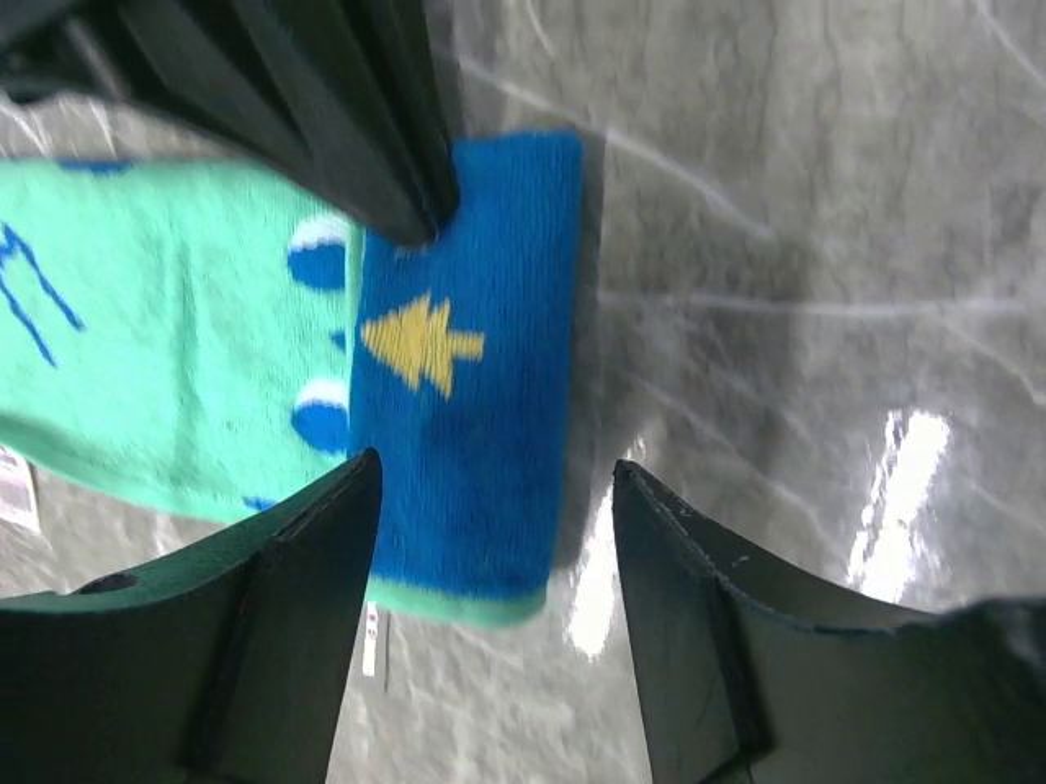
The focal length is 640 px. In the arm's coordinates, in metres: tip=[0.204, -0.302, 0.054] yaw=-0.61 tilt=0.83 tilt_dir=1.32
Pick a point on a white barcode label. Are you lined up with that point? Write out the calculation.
White barcode label: pixel (26, 515)
Where the gripper would land if it went straight down: (523, 457)
Error right in the picture ≈ -0.253 m
Error up in the picture ≈ -0.054 m
Picture right, in the arm's axes = (cos(yaw), sin(yaw)) = (cos(-0.61), sin(-0.61)) = (0.820, -0.573)
Picture up, in the arm's axes = (-sin(yaw), cos(yaw)) = (0.573, 0.820)
Move = error right × picture right + error up × picture up = -0.253 × (0.820, -0.573) + (-0.054) × (0.573, 0.820) = (-0.238, 0.101) m
Goal = tip + move = (0.204, -0.302) + (-0.238, 0.101) = (-0.034, -0.201) m
Length of the move = √((-0.238)² + 0.101²) = 0.259 m
Lined up (within 0.02 m)? 0.259 ≥ 0.02, so no
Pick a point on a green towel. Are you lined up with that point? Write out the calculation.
Green towel: pixel (180, 294)
Where the gripper would land if it went straight down: (523, 457)
Error right in the picture ≈ -0.138 m
Error up in the picture ≈ 0.044 m
Picture right, in the arm's axes = (cos(yaw), sin(yaw)) = (cos(-0.61), sin(-0.61)) = (0.820, -0.573)
Picture up, in the arm's axes = (-sin(yaw), cos(yaw)) = (0.573, 0.820)
Move = error right × picture right + error up × picture up = -0.138 × (0.820, -0.573) + 0.044 × (0.573, 0.820) = (-0.088, 0.115) m
Goal = tip + move = (0.204, -0.302) + (-0.088, 0.115) = (0.116, -0.187) m
Length of the move = √((-0.088)² + 0.115²) = 0.145 m
Lined up (within 0.02 m)? 0.145 ≥ 0.02, so no
